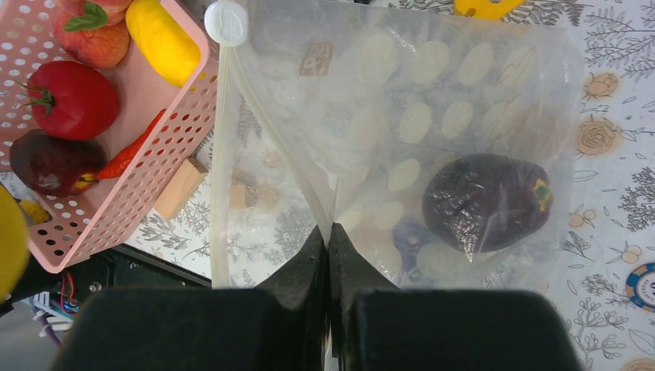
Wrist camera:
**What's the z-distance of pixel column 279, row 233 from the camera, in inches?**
13.8 in.

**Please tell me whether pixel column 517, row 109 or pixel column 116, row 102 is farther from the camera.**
Pixel column 116, row 102.

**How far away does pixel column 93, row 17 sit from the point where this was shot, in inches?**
12.1 in.

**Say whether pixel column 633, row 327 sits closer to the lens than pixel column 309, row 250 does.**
Nope.

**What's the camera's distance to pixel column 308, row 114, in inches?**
12.4 in.

